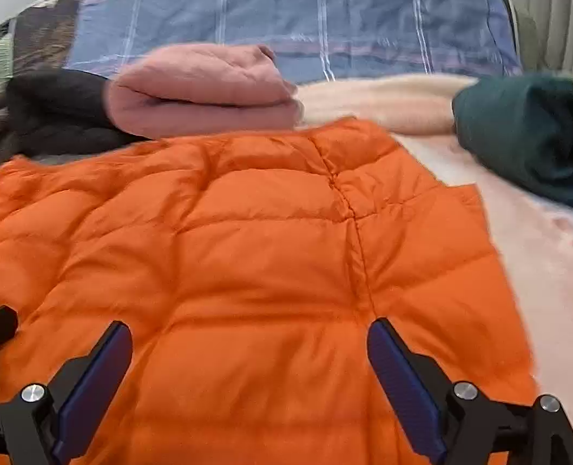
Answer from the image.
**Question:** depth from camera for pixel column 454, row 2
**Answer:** Close to 79.0cm.

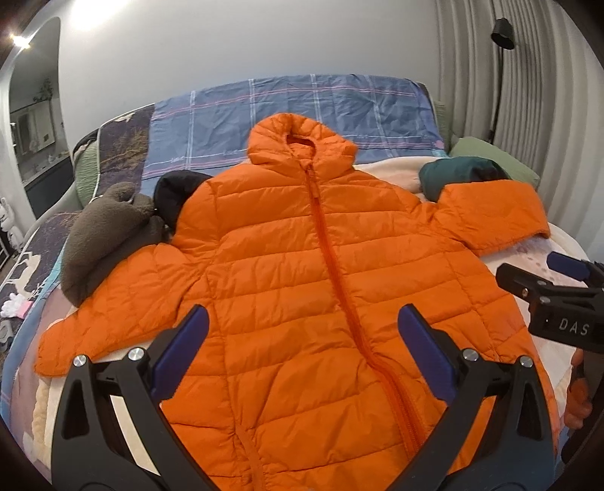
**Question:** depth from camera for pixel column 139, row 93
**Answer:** Close to 88.6cm.

